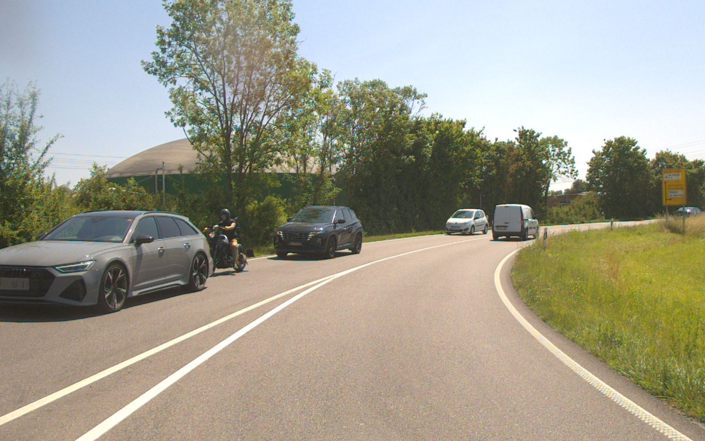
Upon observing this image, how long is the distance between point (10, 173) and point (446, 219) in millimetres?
34607

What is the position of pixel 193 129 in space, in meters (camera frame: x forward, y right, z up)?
(29.82, -6.61, 3.59)

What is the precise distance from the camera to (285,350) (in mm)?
7910

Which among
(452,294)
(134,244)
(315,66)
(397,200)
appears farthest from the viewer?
(397,200)

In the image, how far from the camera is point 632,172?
7642 cm

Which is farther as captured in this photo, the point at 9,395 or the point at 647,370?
the point at 647,370

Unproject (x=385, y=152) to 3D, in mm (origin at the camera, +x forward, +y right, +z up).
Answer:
(41801, 1933, 3832)

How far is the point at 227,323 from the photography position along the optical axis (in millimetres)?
9732

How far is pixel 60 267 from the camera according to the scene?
1014cm

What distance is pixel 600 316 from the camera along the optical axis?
9.45m

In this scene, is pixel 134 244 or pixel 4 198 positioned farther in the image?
pixel 4 198

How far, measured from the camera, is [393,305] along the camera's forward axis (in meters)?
11.7

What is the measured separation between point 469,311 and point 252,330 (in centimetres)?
353

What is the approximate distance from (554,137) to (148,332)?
202ft

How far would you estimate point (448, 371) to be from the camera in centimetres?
695

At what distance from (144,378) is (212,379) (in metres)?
0.62

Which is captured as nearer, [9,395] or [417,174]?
[9,395]

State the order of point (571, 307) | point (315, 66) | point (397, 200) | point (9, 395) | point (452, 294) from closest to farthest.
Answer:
point (9, 395) → point (571, 307) → point (452, 294) → point (315, 66) → point (397, 200)

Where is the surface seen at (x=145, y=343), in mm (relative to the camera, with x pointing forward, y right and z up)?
(8242, -2376, -1347)

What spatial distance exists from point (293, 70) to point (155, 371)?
21.8 meters

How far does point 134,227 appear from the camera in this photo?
11.8 metres

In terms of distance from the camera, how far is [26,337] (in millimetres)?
8574

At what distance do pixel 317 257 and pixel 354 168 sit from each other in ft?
65.1
